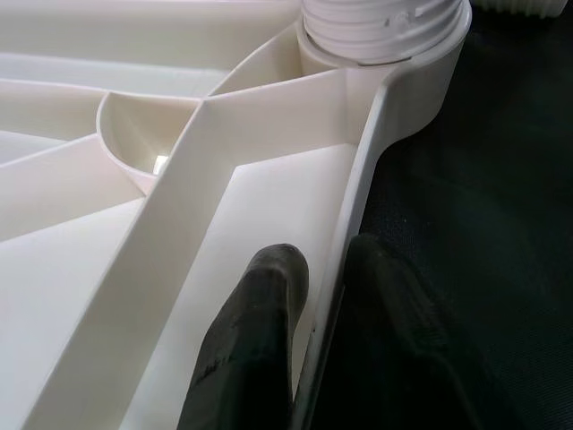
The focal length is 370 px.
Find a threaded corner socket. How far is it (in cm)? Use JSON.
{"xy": [386, 26], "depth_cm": 10.9}
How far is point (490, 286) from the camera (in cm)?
11.1
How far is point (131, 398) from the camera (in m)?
0.121
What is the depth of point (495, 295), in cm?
11.0
